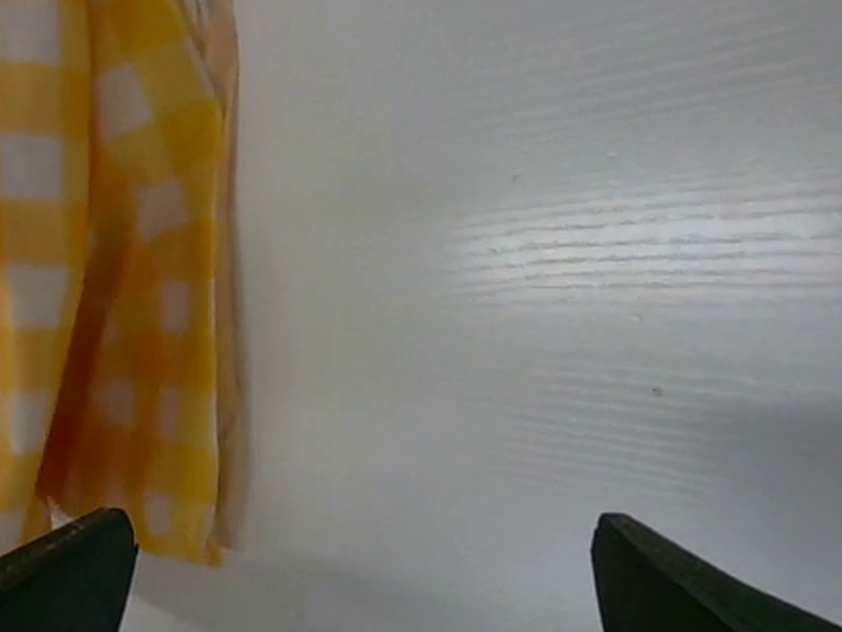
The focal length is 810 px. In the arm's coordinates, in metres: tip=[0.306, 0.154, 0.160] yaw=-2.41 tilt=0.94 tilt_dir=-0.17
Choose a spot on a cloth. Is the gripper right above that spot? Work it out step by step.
Cloth: at (25, 246)
Where the gripper would land: (665, 422)
Error right in the picture ≈ -0.237 m
Error up in the picture ≈ 0.057 m
Picture right, in the arm's axes = (cos(yaw), sin(yaw)) = (cos(-2.41), sin(-2.41)) = (-0.744, -0.668)
Picture up, in the arm's axes = (-sin(yaw), cos(yaw)) = (0.668, -0.744)
Move = error right × picture right + error up × picture up = -0.237 × (-0.744, -0.668) + 0.057 × (0.668, -0.744) = (0.214, 0.116) m
Target = tip + move = (0.306, 0.154) + (0.214, 0.116) = (0.520, 0.270) m
Distance to move = √(0.214² + 0.116²) = 0.243 m
Lined up (within 0.02 m)? 0.243 ≥ 0.02, so no
